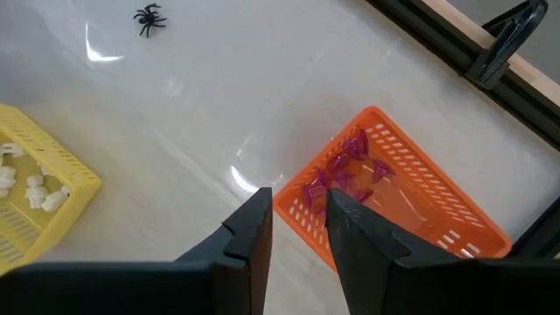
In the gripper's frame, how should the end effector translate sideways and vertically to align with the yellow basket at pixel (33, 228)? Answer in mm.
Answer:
271 millimetres to the left, 122 millimetres down
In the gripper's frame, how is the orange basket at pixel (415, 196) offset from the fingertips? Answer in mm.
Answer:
117 millimetres to the right, 73 millimetres down, 140 millimetres forward
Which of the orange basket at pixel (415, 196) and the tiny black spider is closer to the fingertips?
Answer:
the orange basket
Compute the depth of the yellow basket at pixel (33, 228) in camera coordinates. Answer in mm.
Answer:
299 millimetres
